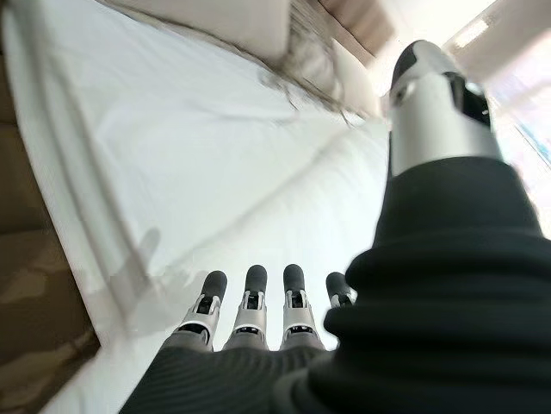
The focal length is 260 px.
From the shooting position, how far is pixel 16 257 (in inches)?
14.59

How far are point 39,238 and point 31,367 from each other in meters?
0.177

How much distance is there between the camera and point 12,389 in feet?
1.015

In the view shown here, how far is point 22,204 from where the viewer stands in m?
0.406

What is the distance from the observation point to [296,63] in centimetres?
95.5

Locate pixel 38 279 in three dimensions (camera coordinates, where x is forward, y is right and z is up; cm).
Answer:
(37.3, -32.6, -10.3)

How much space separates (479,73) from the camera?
2.132 m

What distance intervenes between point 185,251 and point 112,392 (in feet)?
0.562

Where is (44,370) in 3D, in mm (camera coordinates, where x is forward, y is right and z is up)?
(334, -287, -210)

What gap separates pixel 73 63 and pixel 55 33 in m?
0.063

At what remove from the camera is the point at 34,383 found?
32.3cm

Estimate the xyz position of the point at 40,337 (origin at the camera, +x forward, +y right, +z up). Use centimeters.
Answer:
(34.6, -30.1, -17.3)

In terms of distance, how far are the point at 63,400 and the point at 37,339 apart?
19.7 cm

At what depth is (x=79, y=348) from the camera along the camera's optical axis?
0.363 m

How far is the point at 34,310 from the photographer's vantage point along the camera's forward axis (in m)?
0.354

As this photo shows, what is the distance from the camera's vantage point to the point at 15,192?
0.408 metres
